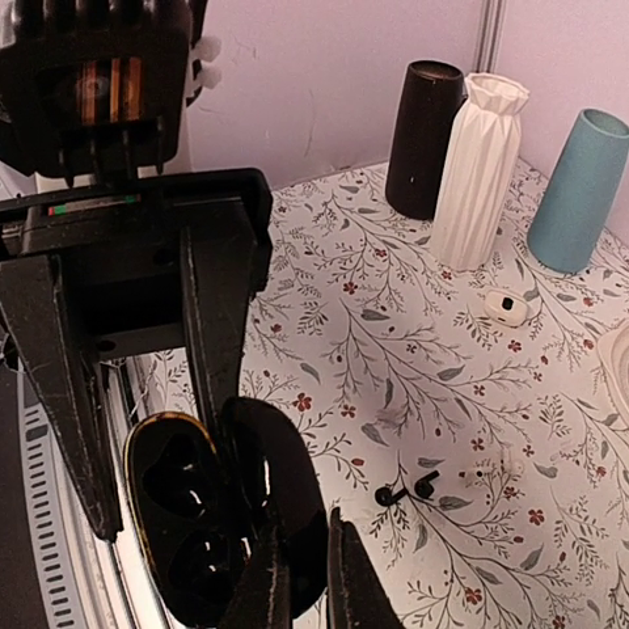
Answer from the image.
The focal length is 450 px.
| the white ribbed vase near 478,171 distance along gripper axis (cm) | 40 |
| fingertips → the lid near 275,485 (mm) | 18 |
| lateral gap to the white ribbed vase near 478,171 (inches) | right: 7 |
